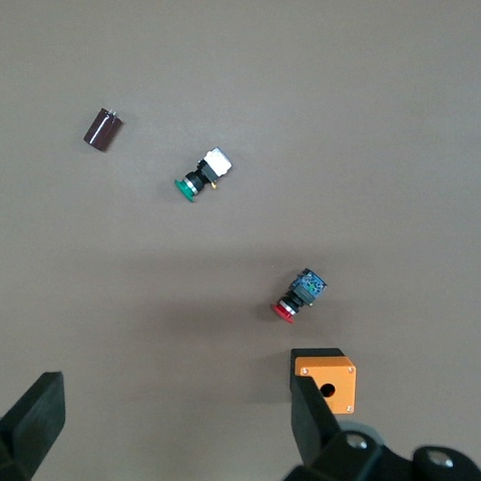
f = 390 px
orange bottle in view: NO
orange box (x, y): 329,377
